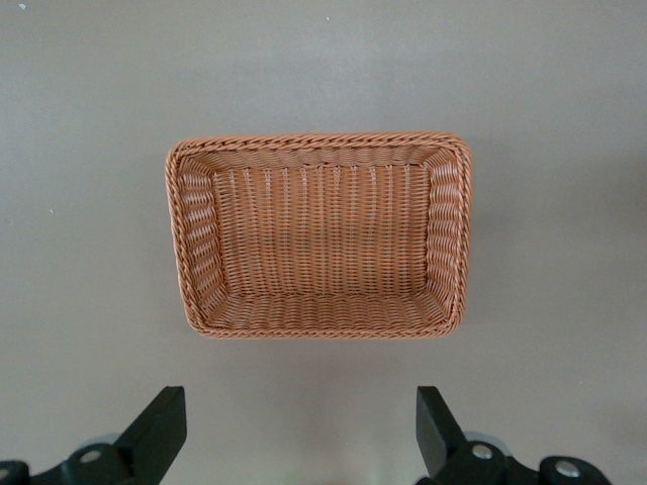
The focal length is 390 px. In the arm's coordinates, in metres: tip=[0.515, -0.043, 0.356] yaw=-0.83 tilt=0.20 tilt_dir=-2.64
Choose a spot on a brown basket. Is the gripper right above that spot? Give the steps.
Brown basket: at (318, 140)
Spot straight below the gripper: (331, 217)
Error right in the image ≈ -0.011 m
Error up in the image ≈ 0.096 m
Image right, in the arm's axes = (cos(yaw), sin(yaw)) = (cos(-0.83), sin(-0.83)) = (0.675, -0.738)
Image up, in the arm's axes = (-sin(yaw), cos(yaw)) = (0.738, 0.675)
Move = error right * image right + error up * image up = -0.011 * (0.675, -0.738) + 0.096 * (0.738, 0.675) = (0.063, 0.073) m
Target = tip + move = (0.515, -0.043) + (0.063, 0.073) = (0.578, 0.030) m
Distance to move = sqrt(0.063^2 + 0.073^2) = 0.096 m
Lined up (within 0.02 m)? 0.096 >= 0.02, so no
